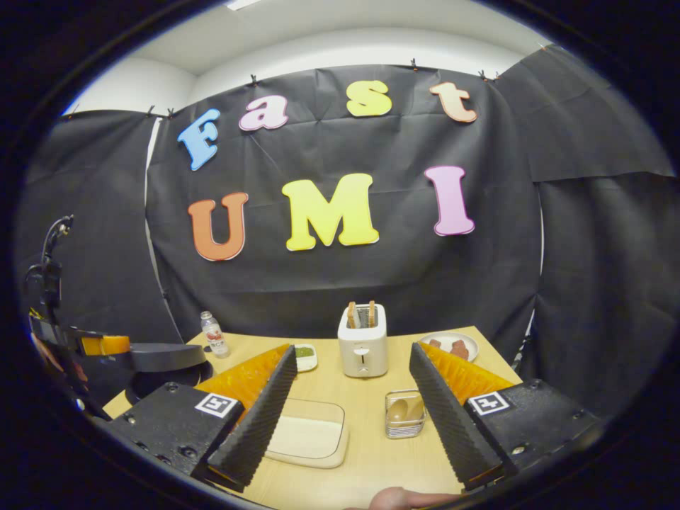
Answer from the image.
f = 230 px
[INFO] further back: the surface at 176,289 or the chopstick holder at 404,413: The surface at 176,289
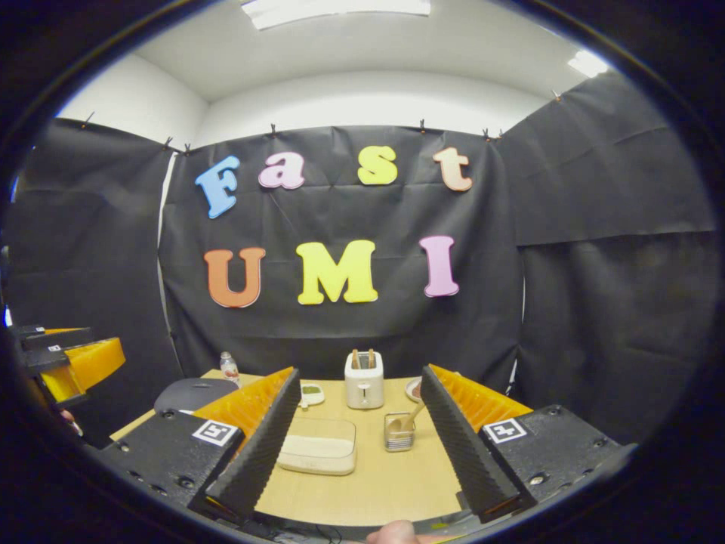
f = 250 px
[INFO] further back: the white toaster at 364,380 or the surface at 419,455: The white toaster at 364,380
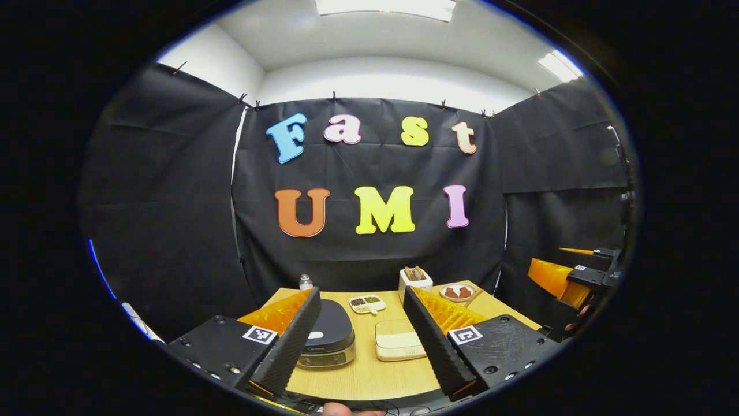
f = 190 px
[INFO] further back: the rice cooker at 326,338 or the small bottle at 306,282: The small bottle
